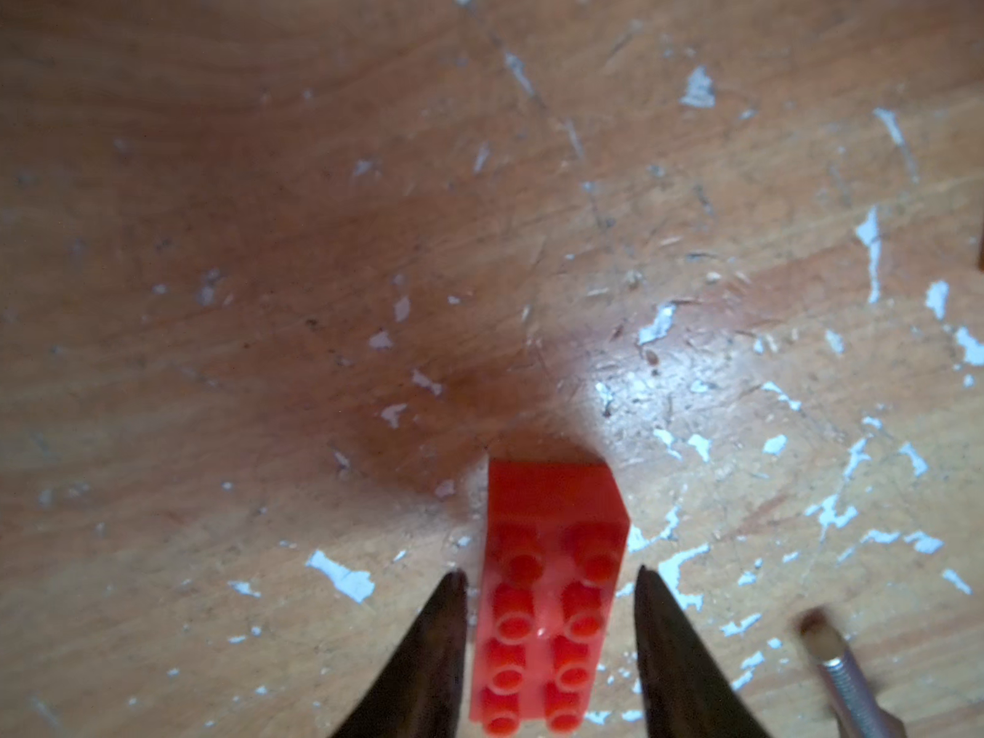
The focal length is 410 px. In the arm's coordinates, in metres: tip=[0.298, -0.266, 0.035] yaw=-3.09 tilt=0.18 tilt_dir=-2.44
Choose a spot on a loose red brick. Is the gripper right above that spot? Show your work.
Loose red brick: at (552, 594)
Spot straight below the gripper: (543, 590)
Offset right in the image ≈ 0.001 m
Offset up in the image ≈ 0.004 m
Image right, in the arm's axes = (cos(yaw), sin(yaw)) = (cos(-3.09), sin(-3.09)) = (-0.999, -0.052)
Image up, in the arm's axes = (-sin(yaw), cos(yaw)) = (0.052, -0.999)
Move = offset right · image right + offset up · image up = 0.001 · (-0.999, -0.052) + 0.004 · (0.052, -0.999) = (-0.001, -0.004) m
New position = tip + move = (0.298, -0.266) + (-0.001, -0.004) = (0.297, -0.270) m
Distance to move = √((-0.001)² + (-0.004)²) = 0.004 m
Lined up (within 0.02 m)? 0.004 < 0.02, so yes
